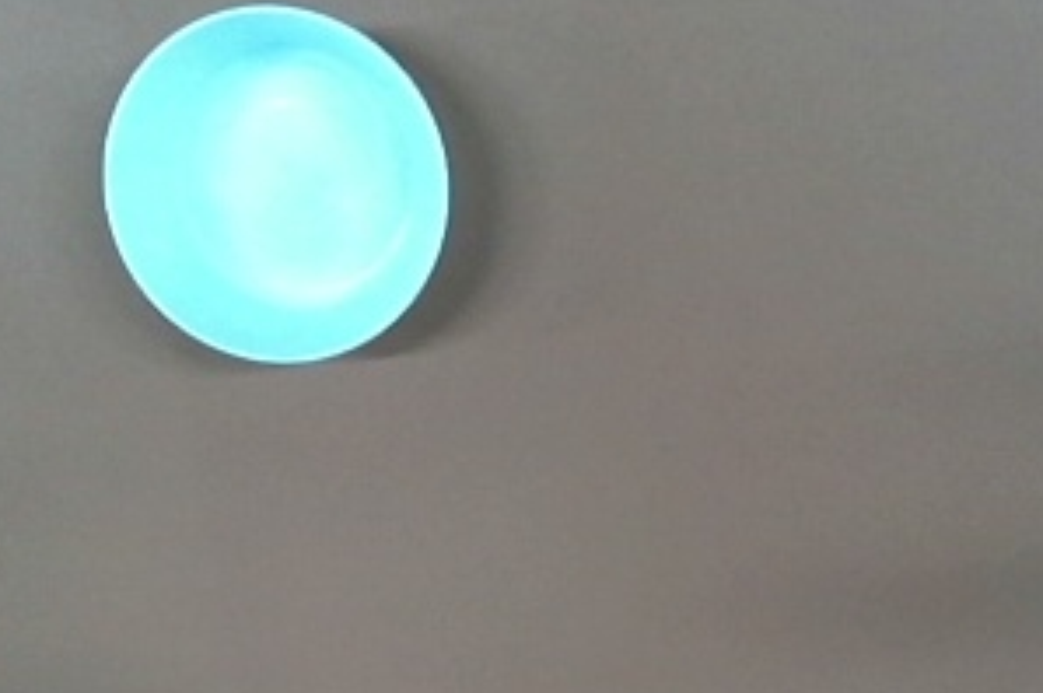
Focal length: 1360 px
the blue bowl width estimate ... 12 centimetres
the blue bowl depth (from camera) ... 50 centimetres
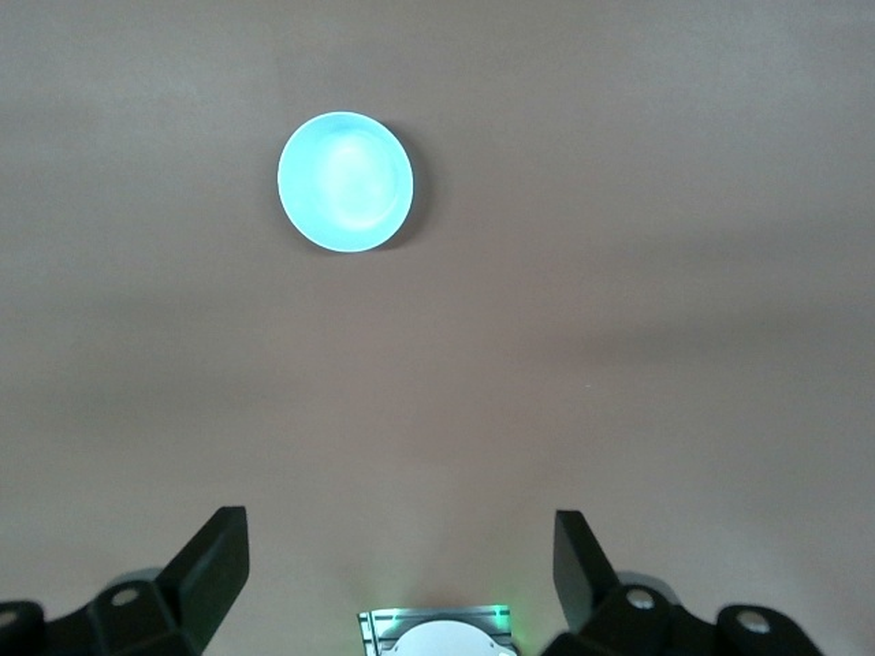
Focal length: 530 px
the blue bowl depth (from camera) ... 50 centimetres
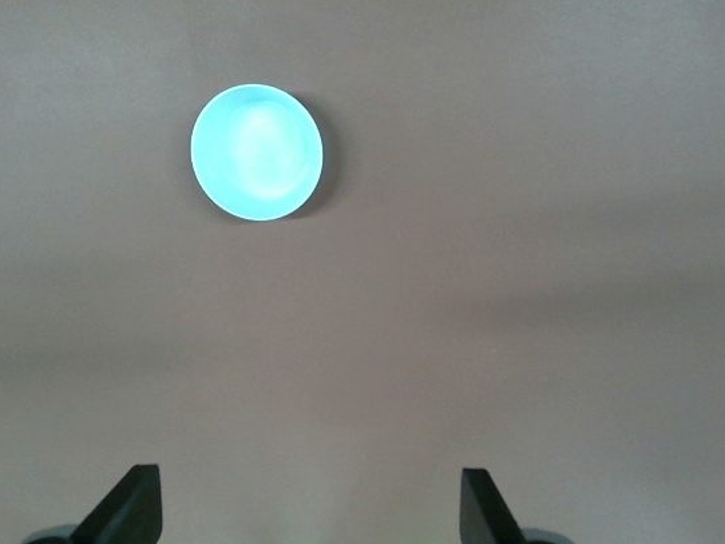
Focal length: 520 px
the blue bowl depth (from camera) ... 50 centimetres
